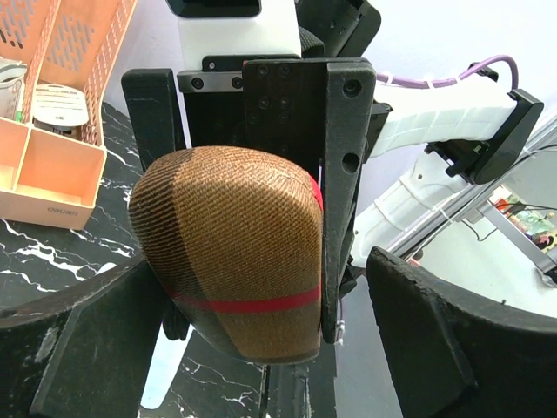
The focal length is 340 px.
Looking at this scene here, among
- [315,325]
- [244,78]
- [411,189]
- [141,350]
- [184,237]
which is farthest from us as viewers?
[411,189]

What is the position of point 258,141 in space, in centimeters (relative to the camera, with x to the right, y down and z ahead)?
(-0.7, -3.6, 17.6)

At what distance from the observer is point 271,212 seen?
0.090 meters

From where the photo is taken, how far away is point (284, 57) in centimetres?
16.4

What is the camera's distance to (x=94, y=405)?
0.085 meters

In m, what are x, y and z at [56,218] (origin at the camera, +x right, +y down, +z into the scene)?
(-0.260, 0.008, 0.407)

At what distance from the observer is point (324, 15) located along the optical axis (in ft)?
0.687

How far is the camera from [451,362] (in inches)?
3.08

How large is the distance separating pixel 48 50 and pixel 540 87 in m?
0.890

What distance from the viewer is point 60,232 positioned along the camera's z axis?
0.415m

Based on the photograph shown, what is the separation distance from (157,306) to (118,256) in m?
0.351

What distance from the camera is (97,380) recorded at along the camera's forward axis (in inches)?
3.40

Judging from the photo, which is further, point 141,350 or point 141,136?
point 141,136

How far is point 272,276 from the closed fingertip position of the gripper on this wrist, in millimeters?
46

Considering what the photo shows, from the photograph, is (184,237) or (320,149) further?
(320,149)

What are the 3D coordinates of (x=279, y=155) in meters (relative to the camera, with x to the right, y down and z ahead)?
(0.004, -0.030, 0.182)

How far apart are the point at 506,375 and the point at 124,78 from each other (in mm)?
165

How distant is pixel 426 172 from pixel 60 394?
475 mm

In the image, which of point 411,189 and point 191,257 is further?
point 411,189

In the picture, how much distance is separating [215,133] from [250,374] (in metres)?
0.357

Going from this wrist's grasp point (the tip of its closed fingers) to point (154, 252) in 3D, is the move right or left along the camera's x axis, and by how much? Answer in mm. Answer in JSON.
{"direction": "left", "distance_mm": 33}

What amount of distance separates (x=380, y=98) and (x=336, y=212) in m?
0.195

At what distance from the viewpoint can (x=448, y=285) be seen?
99 millimetres

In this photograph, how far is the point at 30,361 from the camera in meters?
0.062

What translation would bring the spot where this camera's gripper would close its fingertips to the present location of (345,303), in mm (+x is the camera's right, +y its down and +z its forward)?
(155, 175, 570)

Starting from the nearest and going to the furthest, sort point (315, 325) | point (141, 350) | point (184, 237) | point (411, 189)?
point (184, 237) → point (141, 350) → point (315, 325) → point (411, 189)

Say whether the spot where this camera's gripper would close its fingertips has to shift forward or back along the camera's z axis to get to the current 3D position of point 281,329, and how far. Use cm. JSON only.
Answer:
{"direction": "back", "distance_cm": 2.0}
